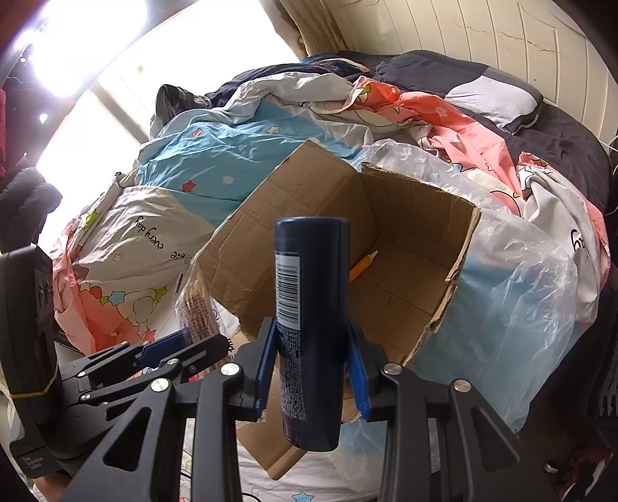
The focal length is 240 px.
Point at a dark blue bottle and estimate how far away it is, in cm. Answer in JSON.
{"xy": [312, 248], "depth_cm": 9.4}
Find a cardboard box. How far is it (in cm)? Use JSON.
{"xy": [419, 227], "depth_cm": 31.2}
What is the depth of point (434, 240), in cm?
31.4
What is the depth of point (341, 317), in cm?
9.9
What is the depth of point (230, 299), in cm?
25.5
